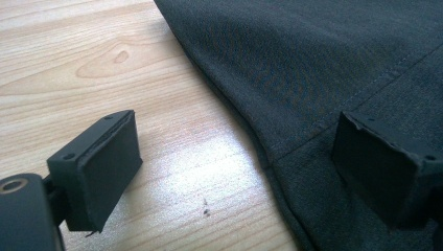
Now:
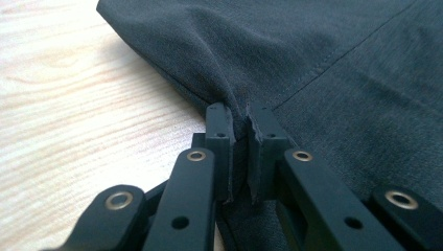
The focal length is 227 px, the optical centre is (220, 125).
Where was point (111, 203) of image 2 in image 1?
on the gripper
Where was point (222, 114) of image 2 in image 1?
moved
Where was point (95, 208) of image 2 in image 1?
on the gripper
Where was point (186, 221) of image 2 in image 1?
on the gripper
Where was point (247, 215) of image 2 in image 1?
moved
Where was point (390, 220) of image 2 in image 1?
on the gripper
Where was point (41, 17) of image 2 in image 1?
out of view
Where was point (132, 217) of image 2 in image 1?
on the gripper
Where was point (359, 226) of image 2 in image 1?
on the gripper
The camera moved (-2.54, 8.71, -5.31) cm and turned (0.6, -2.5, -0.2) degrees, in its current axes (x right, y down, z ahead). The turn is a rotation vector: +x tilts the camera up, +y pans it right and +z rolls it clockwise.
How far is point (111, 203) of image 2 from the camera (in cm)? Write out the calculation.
Match in image 1: it moves with the camera, so can't triangulate
Depth by eye ≈ 5.9 cm
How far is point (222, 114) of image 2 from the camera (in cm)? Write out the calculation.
Match in image 1: it moved, so can't triangulate
Depth by eye ≈ 9.7 cm
